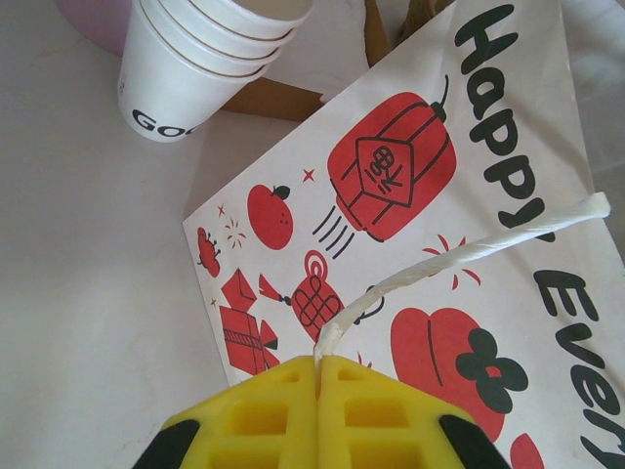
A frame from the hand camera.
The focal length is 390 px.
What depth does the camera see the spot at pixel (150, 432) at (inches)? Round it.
approximately 10 in
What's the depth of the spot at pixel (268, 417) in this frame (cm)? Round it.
approximately 7 cm
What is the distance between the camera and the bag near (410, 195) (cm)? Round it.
approximately 16 cm
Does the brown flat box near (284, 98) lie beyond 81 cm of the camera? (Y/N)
N
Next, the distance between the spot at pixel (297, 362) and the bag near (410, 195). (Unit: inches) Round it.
approximately 4 in
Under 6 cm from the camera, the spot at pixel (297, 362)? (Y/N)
N
